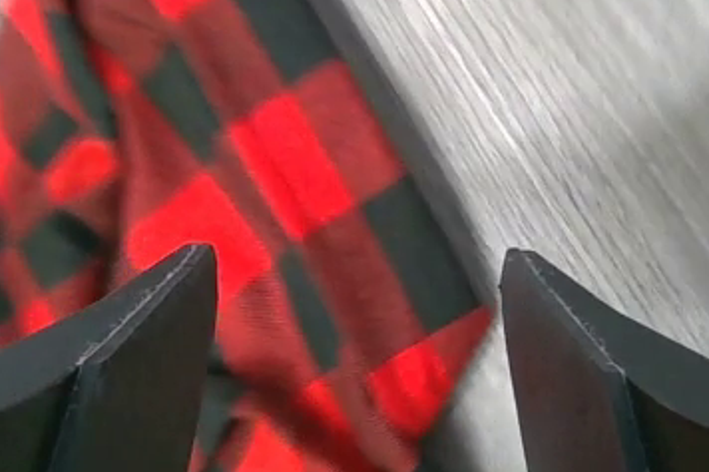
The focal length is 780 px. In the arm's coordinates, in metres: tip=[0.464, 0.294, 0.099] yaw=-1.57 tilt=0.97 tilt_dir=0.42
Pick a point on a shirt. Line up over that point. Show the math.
Shirt: at (247, 174)
Where the gripper would land: (503, 234)
Error right in the picture ≈ -0.071 m
Error up in the picture ≈ 0.016 m
Picture right, in the arm's axes = (cos(yaw), sin(yaw)) = (cos(-1.57), sin(-1.57)) = (0.001, -1.000)
Picture up, in the arm's axes = (-sin(yaw), cos(yaw)) = (1.000, 0.001)
Move = error right × picture right + error up × picture up = -0.071 × (0.001, -1.000) + 0.016 × (1.000, 0.001) = (0.016, 0.071) m
New position = tip + move = (0.464, 0.294) + (0.016, 0.071) = (0.480, 0.365) m
Length of the move = √(0.016² + 0.071²) = 0.073 m
Lined up already (within 0.02 m)? 0.073 ≥ 0.02, so no
